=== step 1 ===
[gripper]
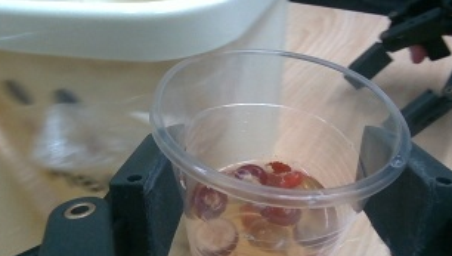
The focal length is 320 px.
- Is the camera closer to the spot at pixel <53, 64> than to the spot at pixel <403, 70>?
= yes
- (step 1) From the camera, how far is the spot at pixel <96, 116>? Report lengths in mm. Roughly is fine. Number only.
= 135
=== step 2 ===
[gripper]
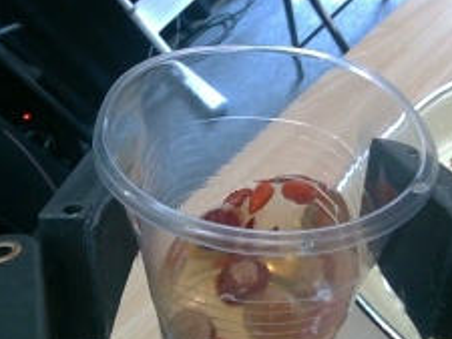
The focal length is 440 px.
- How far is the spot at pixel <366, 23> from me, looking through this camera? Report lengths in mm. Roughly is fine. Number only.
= 1430
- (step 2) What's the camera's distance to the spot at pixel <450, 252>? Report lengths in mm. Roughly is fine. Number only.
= 76
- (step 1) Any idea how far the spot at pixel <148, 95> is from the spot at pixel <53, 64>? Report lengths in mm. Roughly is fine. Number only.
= 39
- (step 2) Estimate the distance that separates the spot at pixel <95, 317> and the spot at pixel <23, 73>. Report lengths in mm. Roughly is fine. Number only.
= 1344
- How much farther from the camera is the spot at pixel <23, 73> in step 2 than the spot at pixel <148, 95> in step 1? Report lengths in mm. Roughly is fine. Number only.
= 1133
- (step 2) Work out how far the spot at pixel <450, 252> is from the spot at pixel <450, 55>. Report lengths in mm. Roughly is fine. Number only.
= 390
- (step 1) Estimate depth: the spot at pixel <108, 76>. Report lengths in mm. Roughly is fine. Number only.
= 123
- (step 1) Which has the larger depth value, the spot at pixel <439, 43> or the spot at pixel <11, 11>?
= spot at pixel <439, 43>
